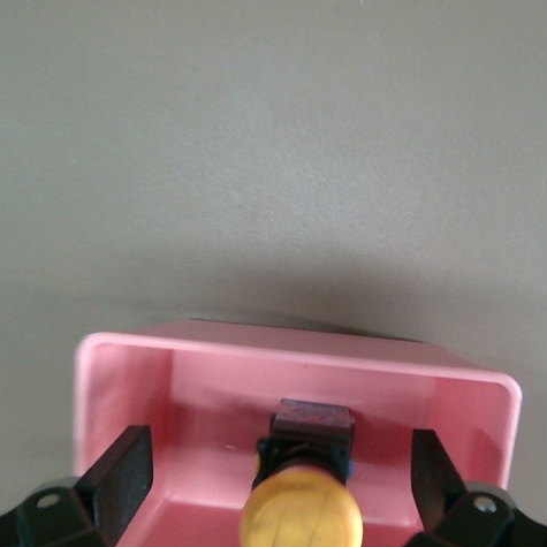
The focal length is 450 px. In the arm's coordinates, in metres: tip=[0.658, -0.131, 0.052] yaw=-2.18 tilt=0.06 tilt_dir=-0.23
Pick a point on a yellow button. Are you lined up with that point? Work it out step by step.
Yellow button: at (301, 509)
Spot straight below the gripper: (285, 440)
Gap right in the image: about 0.007 m
Gap up in the image: about -0.006 m
Image right, in the arm's axes = (cos(yaw), sin(yaw)) = (cos(-2.18), sin(-2.18)) = (-0.572, -0.820)
Image up, in the arm's axes = (-sin(yaw), cos(yaw)) = (0.820, -0.572)
Move = gap right * image right + gap up * image up = 0.007 * (-0.572, -0.820) + (-0.006) * (0.820, -0.572) = (-0.009, -0.002) m
Goal = tip + move = (0.658, -0.131) + (-0.009, -0.002) = (0.649, -0.133) m
Distance to move = sqrt((-0.009)^2 + (-0.002)^2) = 0.009 m
Lined up (within 0.02 m)? 0.009 < 0.02, so yes
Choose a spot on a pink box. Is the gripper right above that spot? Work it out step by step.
Pink box: at (203, 380)
Spot straight below the gripper: (285, 440)
Gap right in the image: about -0.043 m
Gap up in the image: about 0.008 m
Image right, in the arm's axes = (cos(yaw), sin(yaw)) = (cos(-2.18), sin(-2.18)) = (-0.572, -0.820)
Image up, in the arm's axes = (-sin(yaw), cos(yaw)) = (0.820, -0.572)
Move = gap right * image right + gap up * image up = -0.043 * (-0.572, -0.820) + 0.008 * (0.820, -0.572) = (0.031, 0.031) m
Goal = tip + move = (0.658, -0.131) + (0.031, 0.031) = (0.689, -0.100) m
Distance to move = sqrt(0.031^2 + 0.031^2) = 0.044 m
Lined up (within 0.02 m)? 0.044 >= 0.02, so no
